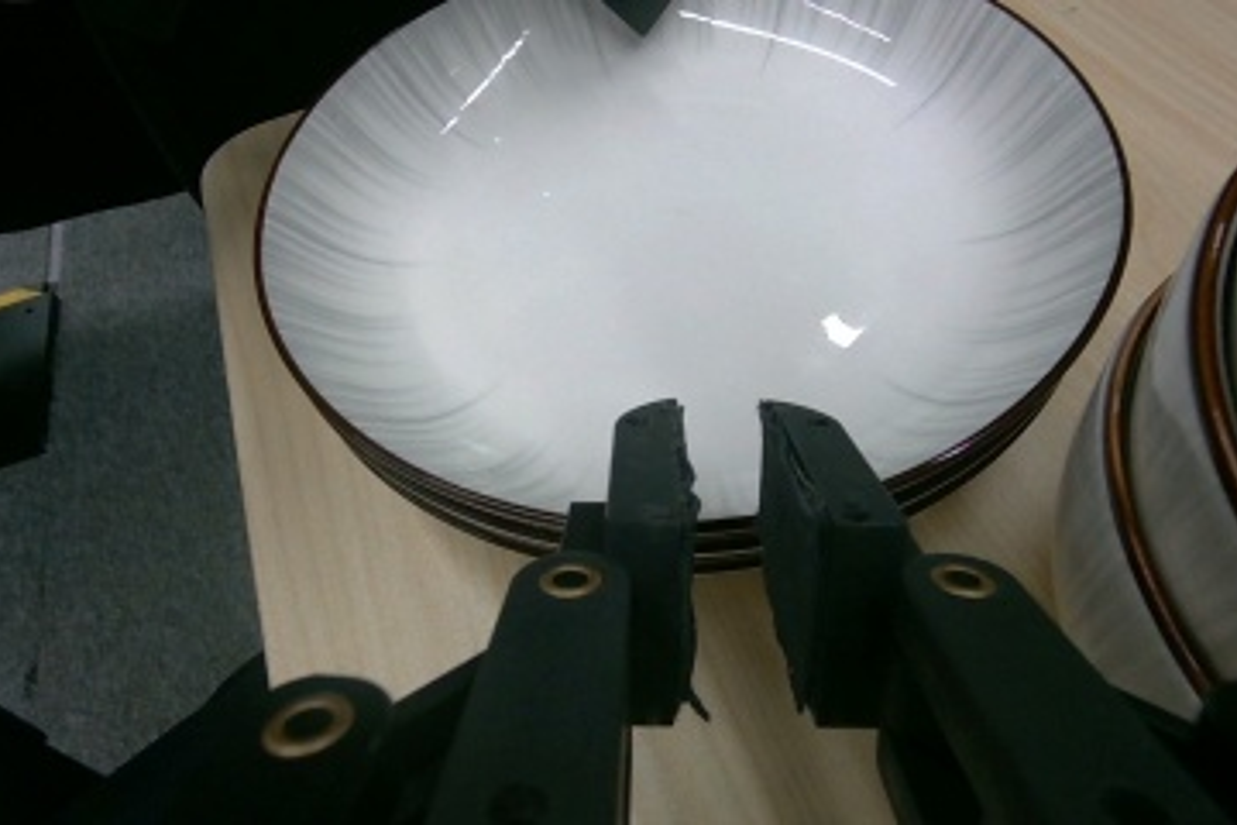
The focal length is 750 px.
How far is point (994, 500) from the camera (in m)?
0.16
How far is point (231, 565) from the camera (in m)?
0.85
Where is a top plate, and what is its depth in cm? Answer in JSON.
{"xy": [781, 201], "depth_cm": 19.7}
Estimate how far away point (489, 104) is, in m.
0.21
